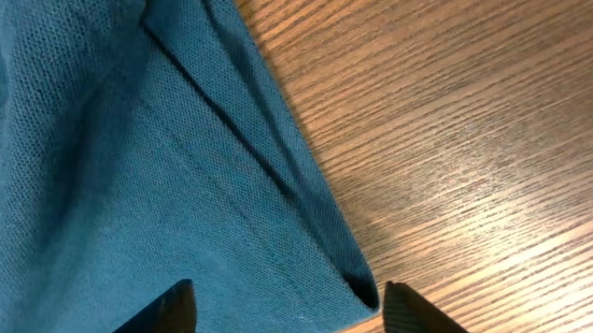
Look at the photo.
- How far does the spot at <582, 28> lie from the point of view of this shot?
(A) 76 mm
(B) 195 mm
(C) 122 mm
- (C) 122 mm
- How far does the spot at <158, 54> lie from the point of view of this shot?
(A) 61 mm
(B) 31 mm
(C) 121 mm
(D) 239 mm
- (C) 121 mm
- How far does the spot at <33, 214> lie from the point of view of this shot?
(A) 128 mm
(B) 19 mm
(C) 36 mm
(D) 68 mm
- (A) 128 mm
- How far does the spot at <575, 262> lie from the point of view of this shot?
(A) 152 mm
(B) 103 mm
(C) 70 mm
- (A) 152 mm
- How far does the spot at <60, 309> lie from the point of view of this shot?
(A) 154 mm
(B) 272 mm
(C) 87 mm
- (A) 154 mm
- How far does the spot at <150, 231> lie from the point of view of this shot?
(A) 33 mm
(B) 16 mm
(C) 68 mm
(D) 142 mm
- (D) 142 mm
